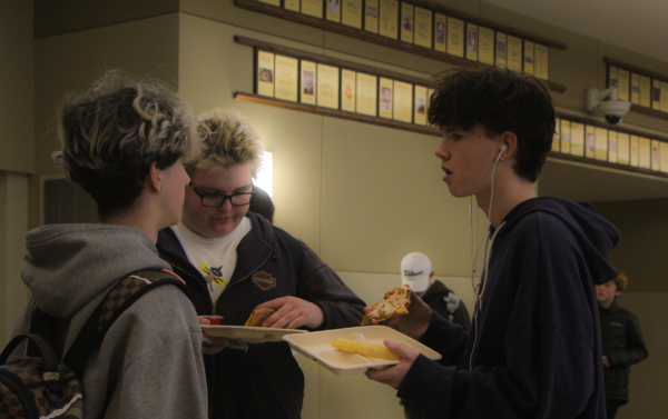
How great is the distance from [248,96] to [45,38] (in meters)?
1.66

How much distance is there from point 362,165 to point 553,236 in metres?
3.37

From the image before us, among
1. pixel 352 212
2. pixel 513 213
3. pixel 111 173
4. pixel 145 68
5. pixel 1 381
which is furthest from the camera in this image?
pixel 352 212

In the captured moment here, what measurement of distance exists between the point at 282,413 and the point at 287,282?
482 mm

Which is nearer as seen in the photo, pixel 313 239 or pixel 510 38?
pixel 313 239

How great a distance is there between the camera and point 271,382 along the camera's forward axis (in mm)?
2100

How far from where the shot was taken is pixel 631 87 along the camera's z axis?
686 centimetres

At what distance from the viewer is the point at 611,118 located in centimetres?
639

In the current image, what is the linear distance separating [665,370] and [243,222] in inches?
308

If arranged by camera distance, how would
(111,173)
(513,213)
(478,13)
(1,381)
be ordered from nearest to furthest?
(1,381), (111,173), (513,213), (478,13)

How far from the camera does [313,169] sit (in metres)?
4.49

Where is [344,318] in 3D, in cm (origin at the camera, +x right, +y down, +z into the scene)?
(4, 42, 220)

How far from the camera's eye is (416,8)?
16.9 ft

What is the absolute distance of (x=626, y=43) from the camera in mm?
6672

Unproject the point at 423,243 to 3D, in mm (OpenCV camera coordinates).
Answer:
(796, 306, 5117)

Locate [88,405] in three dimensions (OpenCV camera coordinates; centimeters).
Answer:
(-49, 40, 116)

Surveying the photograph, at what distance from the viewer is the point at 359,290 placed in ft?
15.3

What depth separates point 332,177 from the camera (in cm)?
459

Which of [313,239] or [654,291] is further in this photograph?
[654,291]

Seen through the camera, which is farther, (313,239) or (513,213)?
(313,239)

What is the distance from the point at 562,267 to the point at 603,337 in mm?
4280

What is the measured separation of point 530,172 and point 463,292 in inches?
152

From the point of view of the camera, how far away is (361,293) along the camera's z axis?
183 inches
